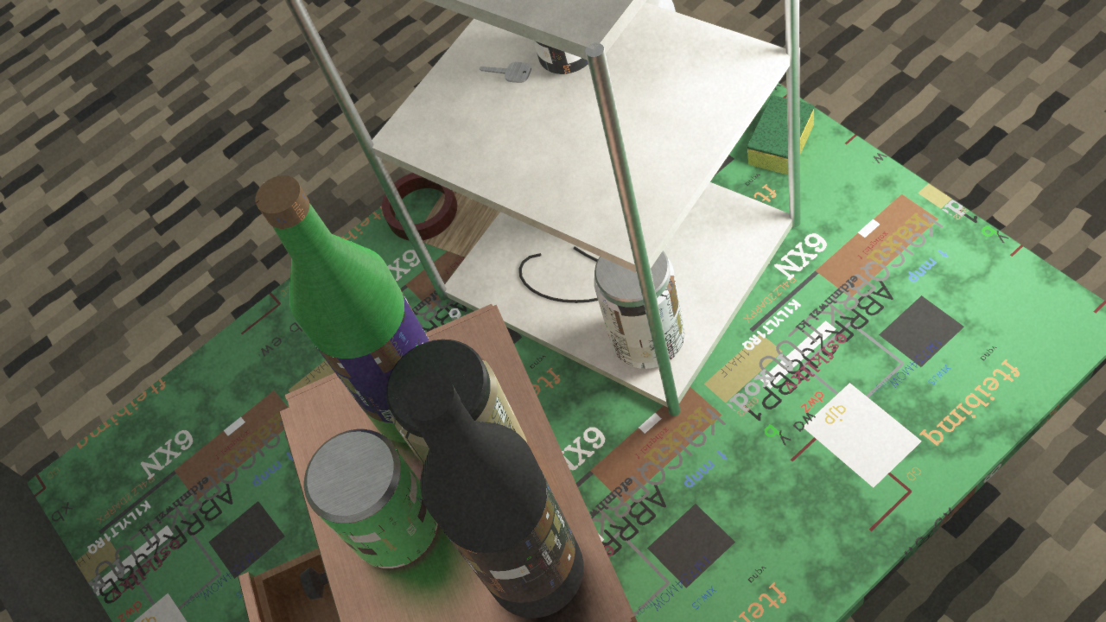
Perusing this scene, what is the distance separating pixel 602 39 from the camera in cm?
82.4

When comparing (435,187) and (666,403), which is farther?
(435,187)

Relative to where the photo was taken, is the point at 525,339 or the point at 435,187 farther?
the point at 435,187

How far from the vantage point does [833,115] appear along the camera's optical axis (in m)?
2.362

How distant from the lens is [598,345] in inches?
53.78

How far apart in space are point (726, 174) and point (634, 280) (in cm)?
32.5

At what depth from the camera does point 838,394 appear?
129.3 centimetres

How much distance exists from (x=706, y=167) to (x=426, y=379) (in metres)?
0.548

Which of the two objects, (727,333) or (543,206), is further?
(727,333)

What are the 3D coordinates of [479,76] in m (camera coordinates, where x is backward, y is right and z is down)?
(-1.227, -0.079, -0.251)

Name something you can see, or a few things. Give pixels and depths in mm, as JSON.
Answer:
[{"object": "key", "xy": [511, 72], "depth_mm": 1218}]

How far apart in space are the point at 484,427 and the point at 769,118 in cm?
88.3

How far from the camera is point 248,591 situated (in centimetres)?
121.3

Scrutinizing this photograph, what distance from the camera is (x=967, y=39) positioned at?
2398mm

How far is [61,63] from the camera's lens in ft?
9.505

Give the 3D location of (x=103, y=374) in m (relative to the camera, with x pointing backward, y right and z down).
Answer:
(-2.371, -0.931, 0.131)

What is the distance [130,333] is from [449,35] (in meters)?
0.988

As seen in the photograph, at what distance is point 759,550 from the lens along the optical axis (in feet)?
3.998
